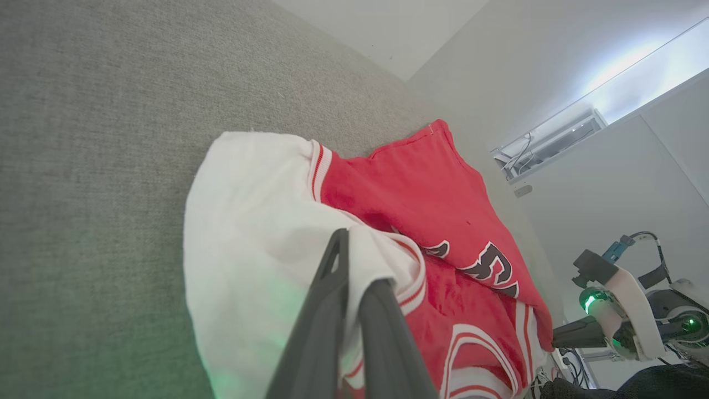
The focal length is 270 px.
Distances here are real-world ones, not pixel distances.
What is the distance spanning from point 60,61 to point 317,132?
13.8 centimetres

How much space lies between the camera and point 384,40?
1.966 ft

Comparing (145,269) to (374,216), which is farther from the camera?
(374,216)

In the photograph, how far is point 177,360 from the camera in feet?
0.323

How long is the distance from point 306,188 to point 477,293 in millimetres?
192

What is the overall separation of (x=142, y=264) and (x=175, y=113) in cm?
7.8

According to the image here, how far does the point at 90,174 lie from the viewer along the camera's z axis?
10.2cm

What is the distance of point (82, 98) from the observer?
4.35 inches

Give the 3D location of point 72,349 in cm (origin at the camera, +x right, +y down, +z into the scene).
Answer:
(-8.9, 4.4, 8.1)

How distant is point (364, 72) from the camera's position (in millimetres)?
329

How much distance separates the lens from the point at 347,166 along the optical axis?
183 millimetres

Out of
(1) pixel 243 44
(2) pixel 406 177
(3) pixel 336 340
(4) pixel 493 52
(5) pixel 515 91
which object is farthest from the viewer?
(5) pixel 515 91

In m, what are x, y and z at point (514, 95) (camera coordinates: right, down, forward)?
(0.603, -0.438, 1.008)

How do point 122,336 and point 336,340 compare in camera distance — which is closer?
point 336,340

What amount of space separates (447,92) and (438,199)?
77.4 cm

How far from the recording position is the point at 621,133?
103.9 cm

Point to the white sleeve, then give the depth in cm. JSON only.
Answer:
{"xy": [249, 233], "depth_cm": 11.9}

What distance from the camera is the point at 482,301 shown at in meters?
0.247
